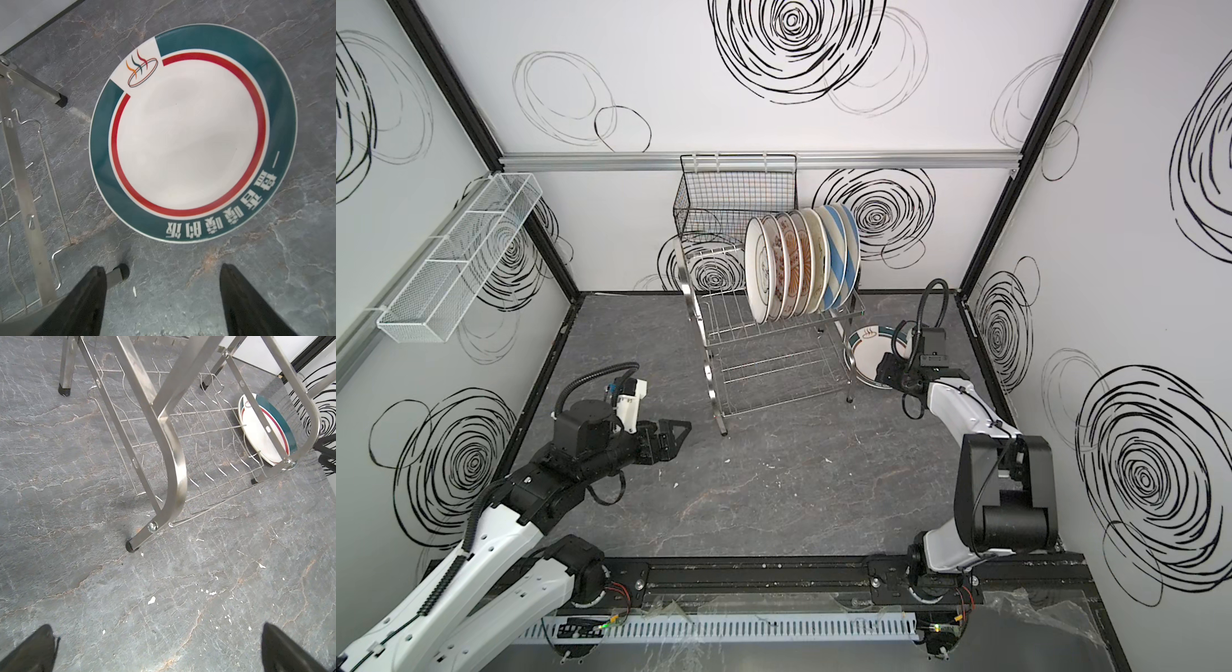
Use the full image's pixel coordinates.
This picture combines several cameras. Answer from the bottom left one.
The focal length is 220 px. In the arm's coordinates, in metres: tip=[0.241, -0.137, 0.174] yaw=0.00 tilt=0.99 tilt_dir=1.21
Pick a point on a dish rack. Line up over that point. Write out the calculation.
Dish rack: at (177, 467)
Going straight down, the gripper lands at: (80, 626)
Offset right in the picture ≈ 0.030 m
Offset up in the picture ≈ 0.103 m
Picture right, in the arm's axes = (cos(yaw), sin(yaw)) = (cos(0.00), sin(0.00)) = (1.000, 0.000)
Picture up, in the arm's axes = (-sin(yaw), cos(yaw)) = (0.000, 1.000)
Move = offset right × picture right + offset up × picture up = 0.030 × (1.000, 0.000) + 0.103 × (0.000, 1.000) = (0.030, 0.103) m
Goal = tip + move = (0.241, -0.137) + (0.030, 0.103) = (0.271, -0.034) m
Distance to move = √(0.030² + 0.103²) = 0.107 m
Already lined up (within 0.02 m)? 0.107 ≥ 0.02, so no
